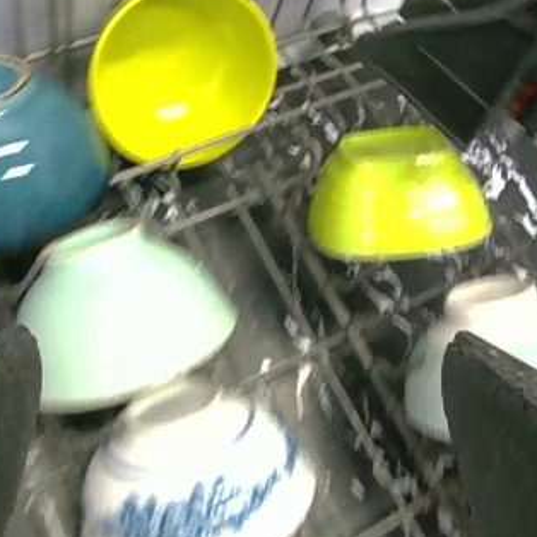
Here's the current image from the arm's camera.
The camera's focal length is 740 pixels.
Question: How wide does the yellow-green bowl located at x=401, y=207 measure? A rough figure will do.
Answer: about 0.09 meters

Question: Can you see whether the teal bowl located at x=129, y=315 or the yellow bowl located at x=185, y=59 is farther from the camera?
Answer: the yellow bowl

